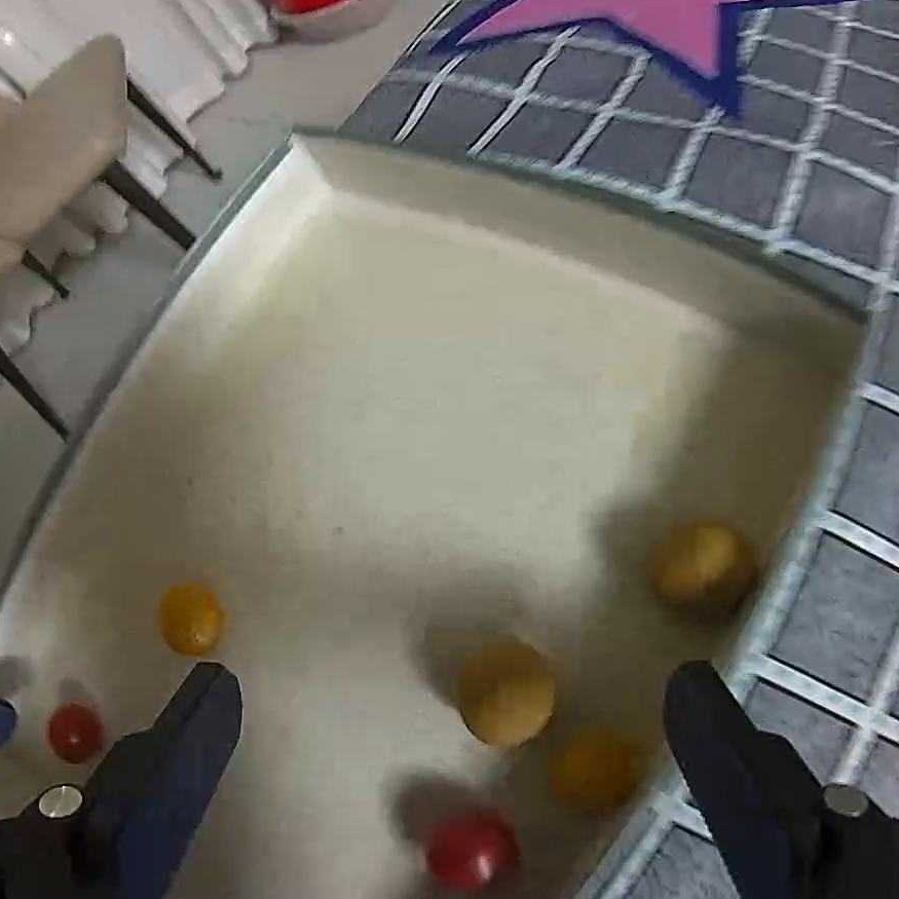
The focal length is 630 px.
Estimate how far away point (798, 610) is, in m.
0.145
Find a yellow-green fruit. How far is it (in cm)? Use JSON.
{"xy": [508, 691], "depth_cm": 14.4}
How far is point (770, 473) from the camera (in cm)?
15.6
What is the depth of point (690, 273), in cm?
16.3
